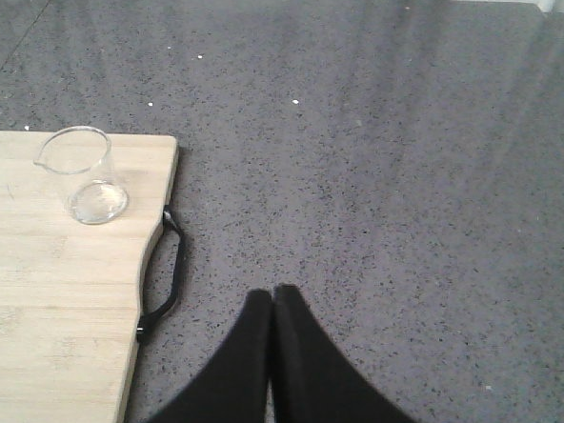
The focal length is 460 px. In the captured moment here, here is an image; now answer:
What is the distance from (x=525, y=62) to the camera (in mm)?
561

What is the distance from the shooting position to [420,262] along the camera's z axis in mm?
369

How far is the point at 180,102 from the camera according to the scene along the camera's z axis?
0.487 m

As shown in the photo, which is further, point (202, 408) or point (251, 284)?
point (251, 284)

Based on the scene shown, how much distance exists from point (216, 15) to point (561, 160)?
0.439 m

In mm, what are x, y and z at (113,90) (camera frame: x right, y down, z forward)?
(-180, -129, 495)

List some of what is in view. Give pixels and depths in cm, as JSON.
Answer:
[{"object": "counter", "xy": [398, 167], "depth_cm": 43.7}]

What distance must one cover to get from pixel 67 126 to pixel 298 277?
28.0 centimetres

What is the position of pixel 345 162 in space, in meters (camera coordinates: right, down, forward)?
(0.060, -0.046, 0.438)

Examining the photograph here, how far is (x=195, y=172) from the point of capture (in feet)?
1.385

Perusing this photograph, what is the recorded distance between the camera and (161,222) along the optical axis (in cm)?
36.8

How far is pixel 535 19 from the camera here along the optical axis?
0.631m

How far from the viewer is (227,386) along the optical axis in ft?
0.244

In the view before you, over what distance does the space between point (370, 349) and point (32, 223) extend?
0.266 meters

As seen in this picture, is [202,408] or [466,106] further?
[466,106]

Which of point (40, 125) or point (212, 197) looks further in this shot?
point (40, 125)

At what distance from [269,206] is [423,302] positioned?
145 millimetres

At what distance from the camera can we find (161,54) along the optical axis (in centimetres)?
54.3
